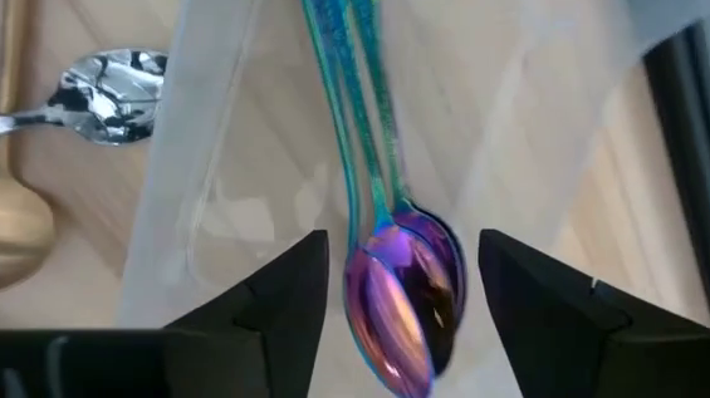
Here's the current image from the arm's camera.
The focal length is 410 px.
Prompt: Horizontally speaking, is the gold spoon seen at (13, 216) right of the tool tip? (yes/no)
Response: No.

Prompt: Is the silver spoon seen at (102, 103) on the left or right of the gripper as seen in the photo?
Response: Left, as far as I can tell.

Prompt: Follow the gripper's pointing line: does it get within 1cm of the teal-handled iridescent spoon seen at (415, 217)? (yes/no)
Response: No.

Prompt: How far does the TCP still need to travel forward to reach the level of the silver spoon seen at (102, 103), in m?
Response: About 0.048m, forward only.

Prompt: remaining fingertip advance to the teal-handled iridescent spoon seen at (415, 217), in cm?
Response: About 7.0cm, forward only.

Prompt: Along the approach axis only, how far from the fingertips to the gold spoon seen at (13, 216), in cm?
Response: Approximately 3.5cm.

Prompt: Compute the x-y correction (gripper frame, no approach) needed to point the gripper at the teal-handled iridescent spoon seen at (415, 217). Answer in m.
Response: You'd move 0.009m right and 0.028m down.

